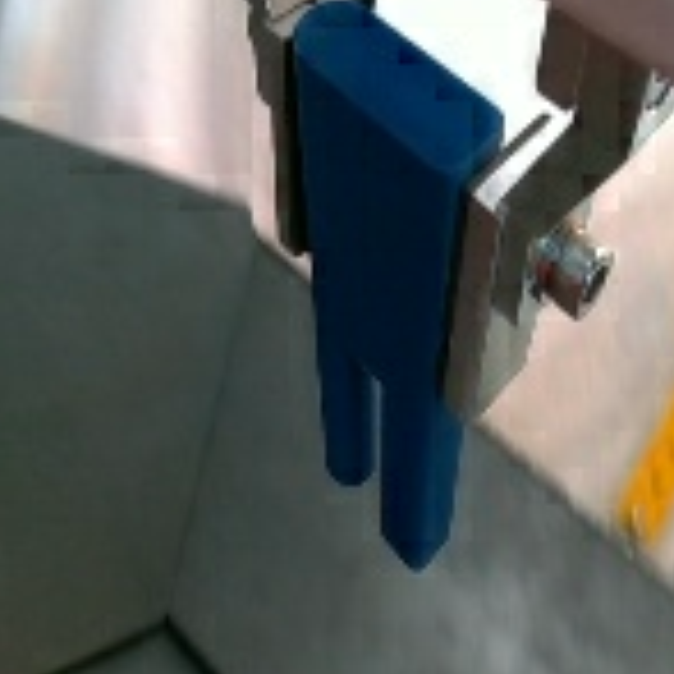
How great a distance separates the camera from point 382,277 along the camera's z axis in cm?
13.1

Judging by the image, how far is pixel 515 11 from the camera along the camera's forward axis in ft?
1.815

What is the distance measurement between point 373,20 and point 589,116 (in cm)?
4.3

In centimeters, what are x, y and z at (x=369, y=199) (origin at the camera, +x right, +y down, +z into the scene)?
(0.5, -1.7, 12.4)

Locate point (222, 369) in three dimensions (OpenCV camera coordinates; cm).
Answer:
(-7.7, 1.7, 48.5)

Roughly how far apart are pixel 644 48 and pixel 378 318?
70mm

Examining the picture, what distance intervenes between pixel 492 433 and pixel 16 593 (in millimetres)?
292

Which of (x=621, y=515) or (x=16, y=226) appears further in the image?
(x=621, y=515)

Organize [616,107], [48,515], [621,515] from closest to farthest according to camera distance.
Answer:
[616,107] < [48,515] < [621,515]

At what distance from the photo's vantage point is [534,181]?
10.7cm

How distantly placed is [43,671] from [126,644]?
5.9 centimetres

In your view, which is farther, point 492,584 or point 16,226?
point 492,584

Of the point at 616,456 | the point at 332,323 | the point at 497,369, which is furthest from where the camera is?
the point at 616,456

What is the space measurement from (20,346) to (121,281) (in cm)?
7.8

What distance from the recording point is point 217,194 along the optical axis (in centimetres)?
51.3

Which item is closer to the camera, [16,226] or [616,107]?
[616,107]

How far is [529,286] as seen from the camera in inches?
4.40

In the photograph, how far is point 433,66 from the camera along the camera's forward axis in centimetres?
12.0

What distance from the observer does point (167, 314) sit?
44.6 cm

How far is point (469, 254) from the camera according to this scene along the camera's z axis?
0.368 feet

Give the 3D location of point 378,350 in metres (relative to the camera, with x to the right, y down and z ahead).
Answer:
(0.008, 0.002, 0.142)

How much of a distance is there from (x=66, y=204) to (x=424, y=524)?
290mm

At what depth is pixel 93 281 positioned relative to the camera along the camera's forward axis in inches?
15.61
